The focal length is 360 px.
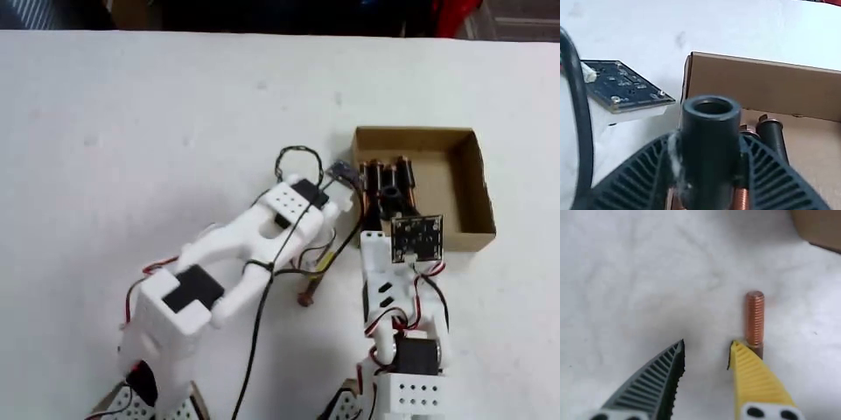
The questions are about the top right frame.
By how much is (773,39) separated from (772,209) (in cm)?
31.8

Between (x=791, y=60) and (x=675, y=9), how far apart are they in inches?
5.77

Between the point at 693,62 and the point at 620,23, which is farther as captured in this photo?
the point at 620,23

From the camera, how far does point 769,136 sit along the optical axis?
0.26 meters

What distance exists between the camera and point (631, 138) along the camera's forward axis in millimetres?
271

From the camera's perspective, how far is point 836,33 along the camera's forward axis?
16.21 inches

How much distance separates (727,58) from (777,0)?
0.730 feet

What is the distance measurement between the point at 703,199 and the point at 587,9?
0.32 m

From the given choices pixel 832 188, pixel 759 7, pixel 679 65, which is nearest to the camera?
pixel 832 188

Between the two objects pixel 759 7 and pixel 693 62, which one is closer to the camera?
pixel 693 62

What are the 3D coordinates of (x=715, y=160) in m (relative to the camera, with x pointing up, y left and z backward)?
(-0.018, -0.005, -0.117)

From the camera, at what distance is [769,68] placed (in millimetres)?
272

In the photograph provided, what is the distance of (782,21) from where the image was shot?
0.41 metres

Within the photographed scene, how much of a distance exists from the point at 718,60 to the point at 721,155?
16.1 cm

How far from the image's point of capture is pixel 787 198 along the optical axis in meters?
0.09

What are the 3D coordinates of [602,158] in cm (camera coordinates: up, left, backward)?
(-3.7, 6.8, -25.6)

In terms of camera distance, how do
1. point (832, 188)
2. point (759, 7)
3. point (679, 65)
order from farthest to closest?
point (759, 7) > point (679, 65) > point (832, 188)

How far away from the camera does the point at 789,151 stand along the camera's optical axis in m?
0.28

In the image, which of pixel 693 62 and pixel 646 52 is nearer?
pixel 693 62

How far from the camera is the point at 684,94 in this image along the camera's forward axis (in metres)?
0.25

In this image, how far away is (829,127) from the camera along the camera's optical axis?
302mm

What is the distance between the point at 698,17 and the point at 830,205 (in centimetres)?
24.7

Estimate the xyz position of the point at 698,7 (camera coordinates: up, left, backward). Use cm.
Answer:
(11.6, 0.2, -41.7)
